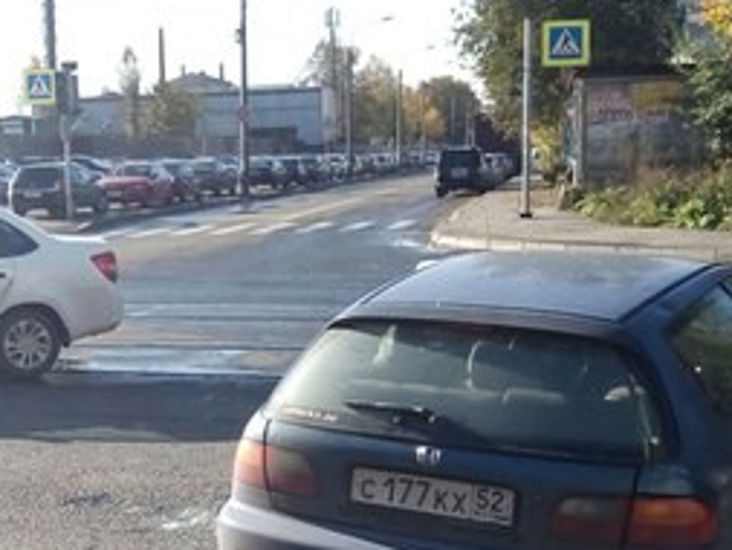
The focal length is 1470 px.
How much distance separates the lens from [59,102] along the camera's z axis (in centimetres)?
3138

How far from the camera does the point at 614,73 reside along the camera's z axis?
116ft

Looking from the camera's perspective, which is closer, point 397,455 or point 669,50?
point 397,455

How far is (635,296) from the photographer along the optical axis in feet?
17.7

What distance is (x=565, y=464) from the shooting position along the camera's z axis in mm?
4828

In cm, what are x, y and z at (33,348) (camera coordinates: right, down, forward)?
(-275, 61, 1192)

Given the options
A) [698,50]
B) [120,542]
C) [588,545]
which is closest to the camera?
[588,545]

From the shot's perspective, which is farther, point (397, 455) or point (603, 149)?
point (603, 149)

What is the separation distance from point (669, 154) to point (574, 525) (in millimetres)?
30682

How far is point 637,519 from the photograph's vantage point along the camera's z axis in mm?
4736

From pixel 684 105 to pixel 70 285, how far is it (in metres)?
24.5

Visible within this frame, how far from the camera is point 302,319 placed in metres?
15.9

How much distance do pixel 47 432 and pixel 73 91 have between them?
75.4 ft

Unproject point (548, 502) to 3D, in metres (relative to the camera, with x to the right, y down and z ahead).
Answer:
(0.58, 0.73, 4.81)

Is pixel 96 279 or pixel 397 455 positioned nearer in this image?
pixel 397 455

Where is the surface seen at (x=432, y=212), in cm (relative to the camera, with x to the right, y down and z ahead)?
(178, -169, 4076)

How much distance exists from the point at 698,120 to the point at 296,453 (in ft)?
96.4

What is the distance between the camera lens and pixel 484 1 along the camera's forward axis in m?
43.5

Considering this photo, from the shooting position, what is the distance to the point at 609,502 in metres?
4.76

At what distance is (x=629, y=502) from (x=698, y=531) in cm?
24

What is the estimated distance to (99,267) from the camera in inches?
493

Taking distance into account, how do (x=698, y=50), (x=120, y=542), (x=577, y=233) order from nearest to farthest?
(x=120, y=542) → (x=577, y=233) → (x=698, y=50)

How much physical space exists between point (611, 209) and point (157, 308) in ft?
48.0
